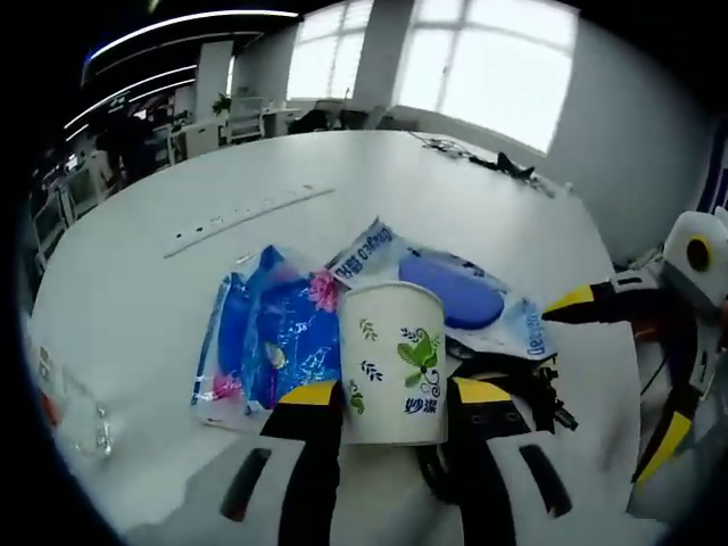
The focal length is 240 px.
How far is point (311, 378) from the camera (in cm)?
14.0
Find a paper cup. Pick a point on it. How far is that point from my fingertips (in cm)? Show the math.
Where the fingertips would meet: at (383, 374), depth ≈ 12.4 cm
Paper cup: at (390, 321), depth ≈ 11.2 cm
Forward = object depth - fingertip depth = 11.2 - 12.4 = -1.2 cm
Right of the fingertips ≈ 0.4 cm
Down from the fingertips ≈ -3.2 cm
Distance = √(forward² + right² + down²) = √((-1.2)² + 0.4² + (-3.2)²) = 3.4 cm
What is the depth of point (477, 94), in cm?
166.3
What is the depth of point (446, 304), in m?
0.21
